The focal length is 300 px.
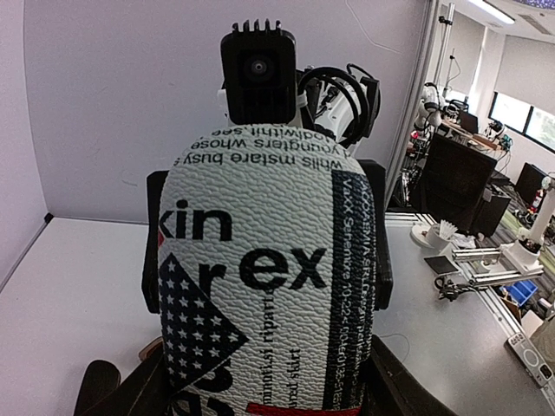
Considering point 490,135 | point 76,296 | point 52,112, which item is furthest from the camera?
point 490,135

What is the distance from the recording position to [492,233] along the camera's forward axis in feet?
8.316

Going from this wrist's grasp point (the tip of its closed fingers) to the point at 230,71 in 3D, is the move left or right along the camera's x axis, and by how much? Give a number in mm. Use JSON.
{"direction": "left", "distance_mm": 20}

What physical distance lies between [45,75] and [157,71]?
32.3 cm

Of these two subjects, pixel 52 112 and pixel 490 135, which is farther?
pixel 490 135

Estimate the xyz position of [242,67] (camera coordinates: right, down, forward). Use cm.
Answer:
(-1.4, -6.9, 13.9)

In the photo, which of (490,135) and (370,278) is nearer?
(370,278)

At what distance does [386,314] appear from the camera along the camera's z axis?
0.606 metres

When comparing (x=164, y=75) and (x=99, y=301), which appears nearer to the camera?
(x=99, y=301)

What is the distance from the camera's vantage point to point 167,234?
0.074 m

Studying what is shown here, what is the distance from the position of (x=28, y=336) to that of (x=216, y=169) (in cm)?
63.4

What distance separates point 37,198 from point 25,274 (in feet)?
0.901

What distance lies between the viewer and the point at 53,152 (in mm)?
678

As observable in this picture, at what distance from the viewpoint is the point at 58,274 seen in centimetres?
56.6

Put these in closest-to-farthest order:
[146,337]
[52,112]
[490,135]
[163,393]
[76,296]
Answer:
1. [163,393]
2. [146,337]
3. [76,296]
4. [52,112]
5. [490,135]

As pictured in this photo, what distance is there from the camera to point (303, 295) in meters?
0.070

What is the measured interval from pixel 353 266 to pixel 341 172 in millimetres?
25

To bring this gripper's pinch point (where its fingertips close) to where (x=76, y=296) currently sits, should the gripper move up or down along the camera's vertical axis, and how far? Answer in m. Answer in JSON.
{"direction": "down", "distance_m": 0.152}

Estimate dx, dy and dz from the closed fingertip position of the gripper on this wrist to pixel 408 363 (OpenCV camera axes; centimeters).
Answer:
(28.0, 27.0, 39.5)

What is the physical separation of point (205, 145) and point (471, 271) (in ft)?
3.193

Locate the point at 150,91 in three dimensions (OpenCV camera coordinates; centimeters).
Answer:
(-29.1, -27.2, 64.8)

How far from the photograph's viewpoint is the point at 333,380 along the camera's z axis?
66mm

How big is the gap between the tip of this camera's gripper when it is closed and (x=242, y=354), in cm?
3.1

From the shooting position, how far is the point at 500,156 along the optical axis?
89.82 inches

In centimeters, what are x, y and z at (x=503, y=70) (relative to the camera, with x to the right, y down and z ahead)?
(398.1, -225.2, 358.2)

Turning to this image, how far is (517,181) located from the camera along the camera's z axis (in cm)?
414.0

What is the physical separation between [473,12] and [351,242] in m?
5.299
